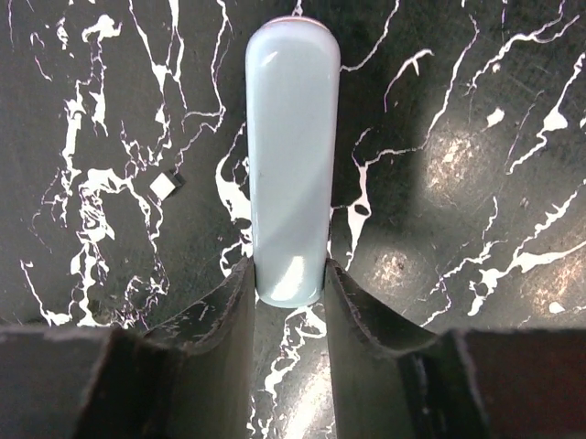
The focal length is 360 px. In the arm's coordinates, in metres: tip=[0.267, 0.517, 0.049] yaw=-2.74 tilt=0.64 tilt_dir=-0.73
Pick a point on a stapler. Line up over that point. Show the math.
Stapler: pixel (291, 137)
Where the gripper would land: (292, 270)
Gap right in the picture ≈ 0.006 m
Gap up in the picture ≈ 0.055 m
Picture right, in the arm's axes = (cos(yaw), sin(yaw)) = (cos(-2.74), sin(-2.74)) = (-0.920, -0.391)
Picture up, in the arm's axes = (-sin(yaw), cos(yaw)) = (0.391, -0.920)
Move = gap right * picture right + gap up * picture up = 0.006 * (-0.920, -0.391) + 0.055 * (0.391, -0.920) = (0.016, -0.053) m
Goal = tip + move = (0.267, 0.517) + (0.016, -0.053) = (0.283, 0.464) m
Length of the move = sqrt(0.016^2 + (-0.053)^2) = 0.055 m
Lined up before the move (within 0.02 m)? 0.055 >= 0.02, so no
